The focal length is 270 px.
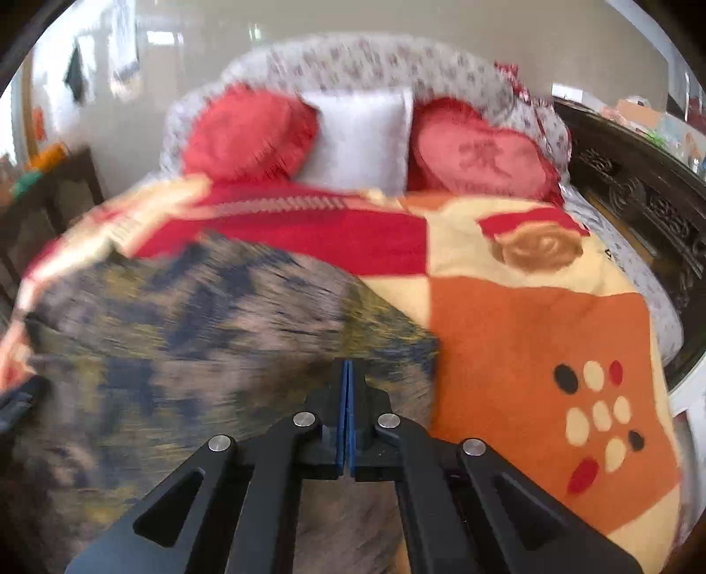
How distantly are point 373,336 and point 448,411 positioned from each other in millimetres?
61

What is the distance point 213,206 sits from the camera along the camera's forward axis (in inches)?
11.37

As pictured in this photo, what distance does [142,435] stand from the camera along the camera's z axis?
116mm

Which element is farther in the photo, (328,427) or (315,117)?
(315,117)

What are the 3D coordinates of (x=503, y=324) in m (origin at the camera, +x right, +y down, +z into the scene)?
(0.103, 0.019, 0.167)

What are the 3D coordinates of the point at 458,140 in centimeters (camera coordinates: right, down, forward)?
(24.8, -37.3, 53.6)

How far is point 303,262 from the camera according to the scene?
0.19 meters

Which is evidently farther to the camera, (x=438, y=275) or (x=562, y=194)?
(x=562, y=194)

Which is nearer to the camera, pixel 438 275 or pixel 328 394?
pixel 328 394

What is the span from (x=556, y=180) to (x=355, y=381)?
72.2 cm

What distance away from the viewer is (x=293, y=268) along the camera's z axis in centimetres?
18.3

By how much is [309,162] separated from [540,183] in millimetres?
518

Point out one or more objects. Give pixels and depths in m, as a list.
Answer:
- blanket (529, 318): 0.175 m
- white pillow (362, 132): 0.518 m
- garment (199, 318): 0.157 m

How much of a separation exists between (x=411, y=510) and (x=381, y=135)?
633 mm

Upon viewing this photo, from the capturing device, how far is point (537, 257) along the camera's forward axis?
0.843 feet

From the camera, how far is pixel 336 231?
233 mm

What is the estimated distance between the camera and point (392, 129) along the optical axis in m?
0.54

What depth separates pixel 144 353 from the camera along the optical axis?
0.14 m
